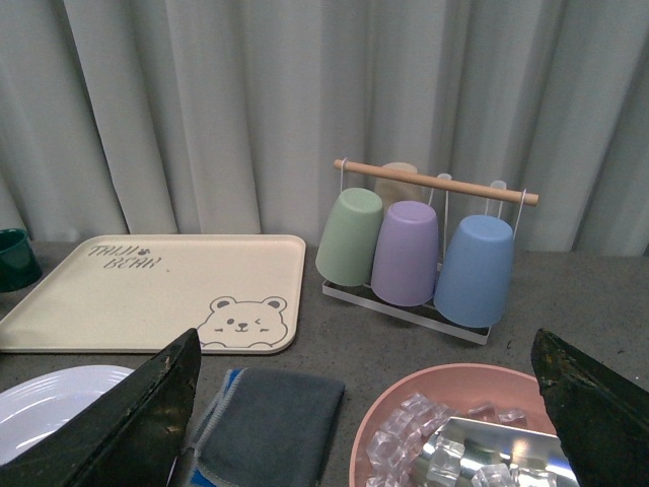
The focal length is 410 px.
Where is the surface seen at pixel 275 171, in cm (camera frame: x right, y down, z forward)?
(-7.9, -12.2, 64.3)

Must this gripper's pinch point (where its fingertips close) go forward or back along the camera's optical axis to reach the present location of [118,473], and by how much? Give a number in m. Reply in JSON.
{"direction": "back", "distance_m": 0.033}

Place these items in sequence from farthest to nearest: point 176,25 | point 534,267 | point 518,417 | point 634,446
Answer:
point 534,267, point 176,25, point 518,417, point 634,446

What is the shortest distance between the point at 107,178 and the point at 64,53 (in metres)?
0.183

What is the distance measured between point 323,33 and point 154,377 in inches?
20.80

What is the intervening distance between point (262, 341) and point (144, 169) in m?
0.336

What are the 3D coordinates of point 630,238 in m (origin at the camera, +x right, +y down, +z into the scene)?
(0.495, -0.015, 0.649)

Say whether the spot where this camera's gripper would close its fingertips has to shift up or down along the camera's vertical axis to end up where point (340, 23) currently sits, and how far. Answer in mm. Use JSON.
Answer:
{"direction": "up", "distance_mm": 310}

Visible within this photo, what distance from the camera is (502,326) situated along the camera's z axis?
0.516m

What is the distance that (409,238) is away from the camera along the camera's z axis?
427mm

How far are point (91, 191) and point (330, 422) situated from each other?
53.8 centimetres

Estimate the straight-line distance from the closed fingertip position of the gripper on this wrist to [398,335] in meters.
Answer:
0.420

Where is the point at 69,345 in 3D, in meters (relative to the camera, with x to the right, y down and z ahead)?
(-0.318, 0.121, 0.498)

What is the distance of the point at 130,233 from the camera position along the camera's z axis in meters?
0.704

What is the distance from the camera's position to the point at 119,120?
568 millimetres

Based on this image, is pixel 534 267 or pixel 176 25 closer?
pixel 176 25

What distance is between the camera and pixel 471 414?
323 millimetres

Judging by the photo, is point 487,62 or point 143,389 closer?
point 143,389

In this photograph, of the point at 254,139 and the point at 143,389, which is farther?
the point at 254,139

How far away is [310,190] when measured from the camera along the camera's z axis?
0.642 metres

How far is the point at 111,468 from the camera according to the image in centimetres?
6.6

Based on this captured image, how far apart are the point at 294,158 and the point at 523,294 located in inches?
15.38

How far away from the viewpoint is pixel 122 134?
0.579 metres

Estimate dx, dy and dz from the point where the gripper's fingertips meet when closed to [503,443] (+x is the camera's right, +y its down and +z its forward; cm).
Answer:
(12.0, 11.8, 18.7)

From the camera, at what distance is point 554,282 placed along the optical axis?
23.50 inches

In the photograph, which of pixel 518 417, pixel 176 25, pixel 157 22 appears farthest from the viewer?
pixel 157 22

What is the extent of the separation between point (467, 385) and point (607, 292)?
379 millimetres
